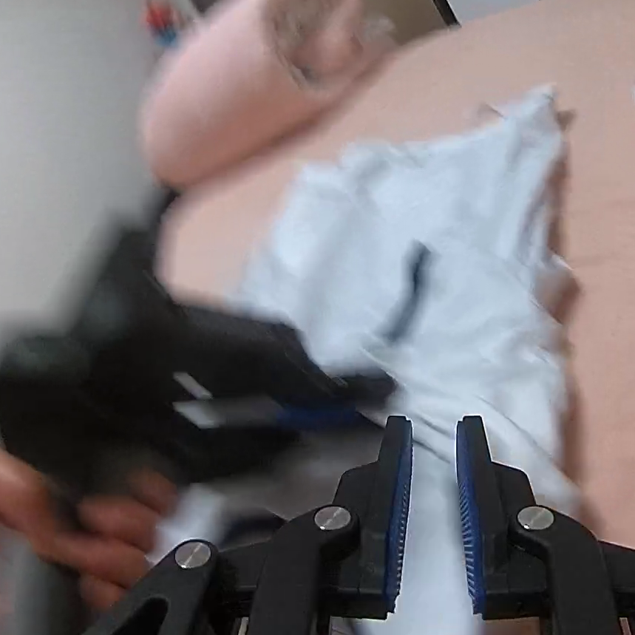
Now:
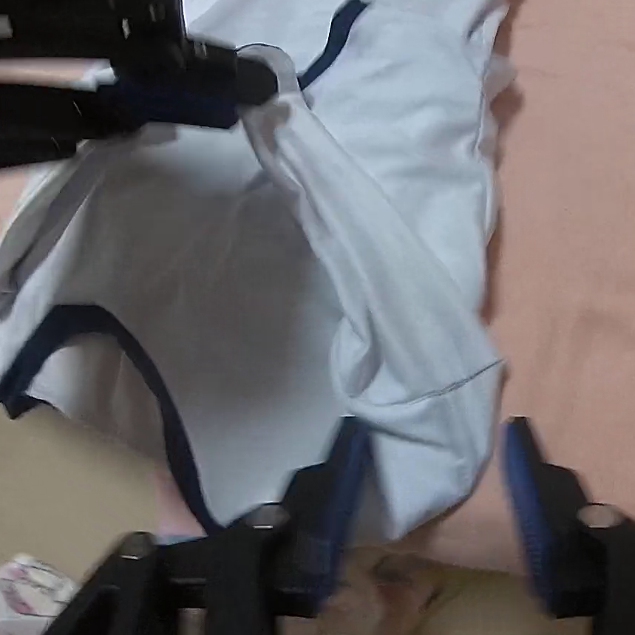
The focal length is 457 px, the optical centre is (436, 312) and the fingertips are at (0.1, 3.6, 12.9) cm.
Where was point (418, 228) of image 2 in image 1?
[500, 426]
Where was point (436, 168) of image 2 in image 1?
[509, 373]
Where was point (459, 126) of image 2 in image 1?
[521, 334]
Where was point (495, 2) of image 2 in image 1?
[539, 200]
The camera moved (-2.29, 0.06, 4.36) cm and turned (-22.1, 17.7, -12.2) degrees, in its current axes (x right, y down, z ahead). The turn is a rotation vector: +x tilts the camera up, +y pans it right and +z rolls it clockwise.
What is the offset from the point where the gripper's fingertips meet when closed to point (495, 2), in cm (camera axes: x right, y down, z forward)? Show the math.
Match in image 1: (539, 200)
Lens distortion: too large to triangulate
Depth ≈ 19.4 cm
Right of the camera ≈ 3.0 cm
Down from the camera ≈ -15.9 cm
Offset = (right, down, depth) - fingertips = (3.0, -15.9, 19.4) - (0.1, 3.6, 12.9) = (2.9, -19.5, 6.5) cm
If I closed now, would that point be between the fingertips? no
